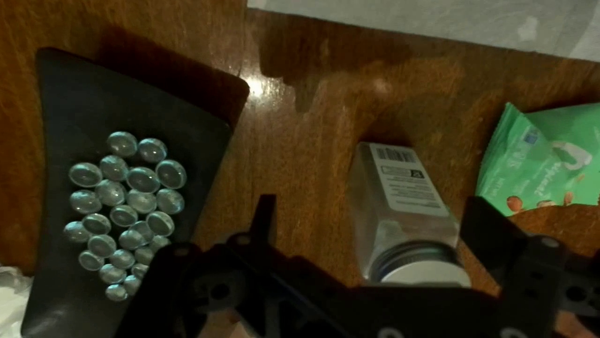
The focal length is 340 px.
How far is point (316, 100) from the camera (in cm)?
21.4
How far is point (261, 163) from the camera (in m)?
0.24
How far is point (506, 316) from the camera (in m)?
0.07
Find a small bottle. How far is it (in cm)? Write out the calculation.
Position in the image: (403, 188)
Opposite edges: (352, 224), (449, 209)
Apparent size = sqrt((449 - 352)^2 + (224 - 209)^2) = 98 px
True size ≈ 5.0 cm
Depth = focal length * true size / apparent size = 340 * 5.0 / 98 = 17.3 cm
